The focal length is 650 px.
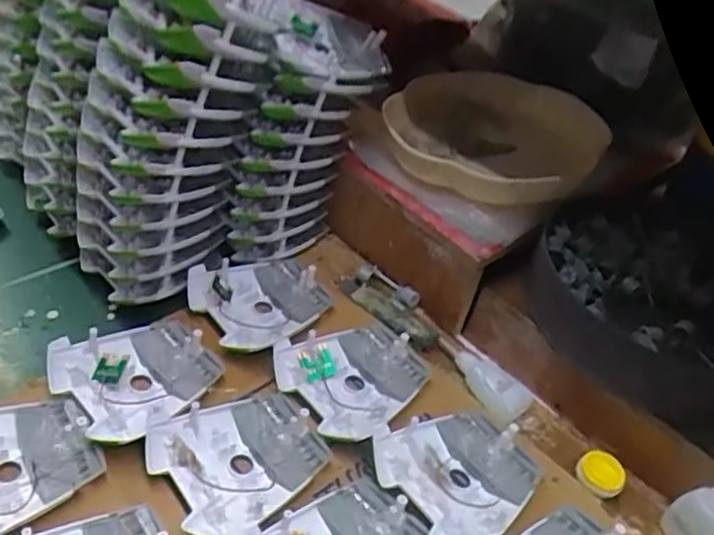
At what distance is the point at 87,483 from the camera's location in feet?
1.333

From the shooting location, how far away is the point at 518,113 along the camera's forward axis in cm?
68.3

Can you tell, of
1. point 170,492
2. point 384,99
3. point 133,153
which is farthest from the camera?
point 384,99

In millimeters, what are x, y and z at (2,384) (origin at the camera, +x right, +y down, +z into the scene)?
(-276, 91, 494)

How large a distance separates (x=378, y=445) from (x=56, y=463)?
0.694ft

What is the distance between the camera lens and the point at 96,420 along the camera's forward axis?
429 mm

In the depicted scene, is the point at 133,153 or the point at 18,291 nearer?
the point at 133,153

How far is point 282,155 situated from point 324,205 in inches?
3.41

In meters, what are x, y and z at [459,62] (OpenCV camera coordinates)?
(0.126, -0.254, 0.817)

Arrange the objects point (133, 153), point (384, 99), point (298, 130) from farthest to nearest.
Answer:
point (384, 99) > point (298, 130) > point (133, 153)

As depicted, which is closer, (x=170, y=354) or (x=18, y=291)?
(x=170, y=354)

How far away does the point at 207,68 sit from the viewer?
456 mm

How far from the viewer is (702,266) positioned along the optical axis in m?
0.572

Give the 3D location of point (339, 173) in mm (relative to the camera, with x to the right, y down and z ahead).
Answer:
(-17, -88, 609)

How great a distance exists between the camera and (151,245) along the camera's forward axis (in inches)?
20.01

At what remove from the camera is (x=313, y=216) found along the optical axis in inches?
24.28

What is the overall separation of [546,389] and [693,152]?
0.287 m

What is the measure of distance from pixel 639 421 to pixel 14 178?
585mm

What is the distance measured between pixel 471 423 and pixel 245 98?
0.978 feet

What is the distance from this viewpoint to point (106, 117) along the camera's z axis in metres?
0.472

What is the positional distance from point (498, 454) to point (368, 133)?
1.059 ft

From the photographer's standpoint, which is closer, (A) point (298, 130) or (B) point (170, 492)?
(B) point (170, 492)

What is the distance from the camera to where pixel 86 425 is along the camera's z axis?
42.3 cm
